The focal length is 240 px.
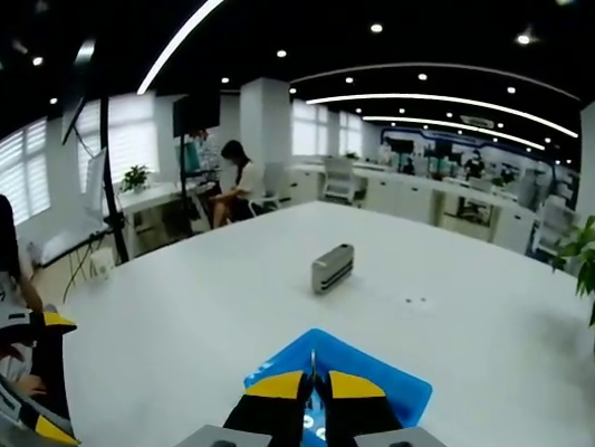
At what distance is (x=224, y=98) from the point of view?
4294mm

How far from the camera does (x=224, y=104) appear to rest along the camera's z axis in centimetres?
432.3

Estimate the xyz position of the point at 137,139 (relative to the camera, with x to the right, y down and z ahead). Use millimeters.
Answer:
(-2777, -1574, 3270)

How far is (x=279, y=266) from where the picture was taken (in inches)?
21.74

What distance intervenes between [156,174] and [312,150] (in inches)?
145.19

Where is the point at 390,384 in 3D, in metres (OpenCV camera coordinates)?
(0.104, 0.180, 0.207)

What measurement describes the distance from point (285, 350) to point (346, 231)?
57.6 cm

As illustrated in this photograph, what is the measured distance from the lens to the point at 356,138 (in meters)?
6.09

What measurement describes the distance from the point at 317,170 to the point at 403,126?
12.316ft

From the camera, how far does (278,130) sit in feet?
13.61

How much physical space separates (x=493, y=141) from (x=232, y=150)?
5519 millimetres

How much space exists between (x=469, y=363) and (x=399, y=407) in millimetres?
147

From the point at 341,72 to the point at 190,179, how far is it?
309.1 centimetres

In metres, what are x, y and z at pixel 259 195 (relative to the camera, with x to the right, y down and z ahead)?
(-0.375, -0.285, 2.316)

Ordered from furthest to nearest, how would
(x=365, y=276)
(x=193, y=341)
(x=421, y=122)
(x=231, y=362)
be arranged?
(x=421, y=122) > (x=365, y=276) > (x=193, y=341) > (x=231, y=362)

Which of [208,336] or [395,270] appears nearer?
[208,336]

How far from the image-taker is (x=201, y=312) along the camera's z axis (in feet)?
1.27

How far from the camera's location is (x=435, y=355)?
266 mm

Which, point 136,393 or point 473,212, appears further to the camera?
point 473,212

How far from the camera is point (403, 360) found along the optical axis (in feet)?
0.89

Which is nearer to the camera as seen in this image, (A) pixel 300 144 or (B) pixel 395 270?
(B) pixel 395 270

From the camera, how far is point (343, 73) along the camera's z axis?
3795mm

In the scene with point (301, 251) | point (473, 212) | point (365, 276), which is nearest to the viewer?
point (365, 276)
